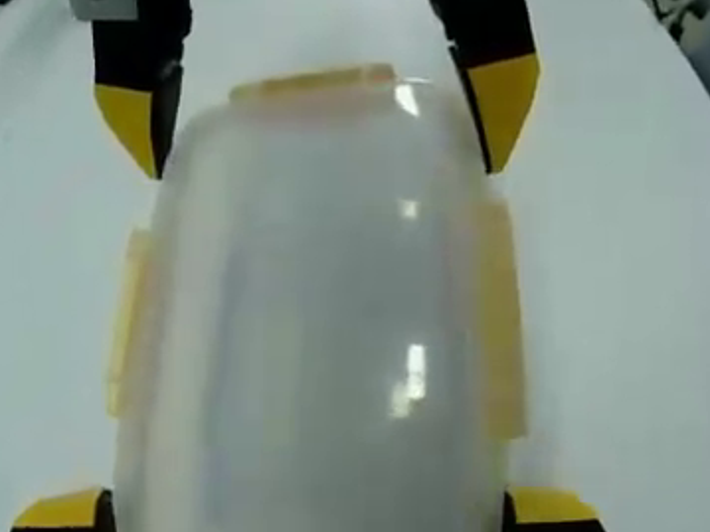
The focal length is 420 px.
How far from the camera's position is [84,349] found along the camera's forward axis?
196 millimetres

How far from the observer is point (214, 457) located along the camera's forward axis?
141mm

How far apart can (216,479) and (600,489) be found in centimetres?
15.9

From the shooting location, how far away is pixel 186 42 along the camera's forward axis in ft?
0.95

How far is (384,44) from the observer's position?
248 mm

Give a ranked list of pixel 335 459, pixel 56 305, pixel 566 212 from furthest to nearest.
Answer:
pixel 56 305 → pixel 566 212 → pixel 335 459

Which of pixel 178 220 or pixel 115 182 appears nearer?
pixel 178 220

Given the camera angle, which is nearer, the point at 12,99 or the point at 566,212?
the point at 566,212

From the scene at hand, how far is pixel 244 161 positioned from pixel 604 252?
177 millimetres

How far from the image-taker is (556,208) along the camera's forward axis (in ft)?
0.62

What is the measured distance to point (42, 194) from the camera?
25.3 centimetres

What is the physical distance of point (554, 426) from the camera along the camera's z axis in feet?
0.50

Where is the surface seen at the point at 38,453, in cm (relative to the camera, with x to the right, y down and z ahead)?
(-18.2, 10.8, 17.5)

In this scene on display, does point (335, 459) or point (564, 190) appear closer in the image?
point (335, 459)

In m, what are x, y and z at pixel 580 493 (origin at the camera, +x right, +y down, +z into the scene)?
(0.098, 0.091, 0.138)

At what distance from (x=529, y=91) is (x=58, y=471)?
276mm

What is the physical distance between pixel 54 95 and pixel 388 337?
0.39 meters

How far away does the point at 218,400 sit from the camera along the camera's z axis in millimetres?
150

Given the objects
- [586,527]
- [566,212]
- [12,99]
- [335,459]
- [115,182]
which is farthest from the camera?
[12,99]

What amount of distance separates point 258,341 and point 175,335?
0.124 ft

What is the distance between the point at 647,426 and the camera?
0.14m

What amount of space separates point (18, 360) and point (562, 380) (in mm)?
306

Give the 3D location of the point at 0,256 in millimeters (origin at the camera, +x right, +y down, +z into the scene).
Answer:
(-270, -14, 239)
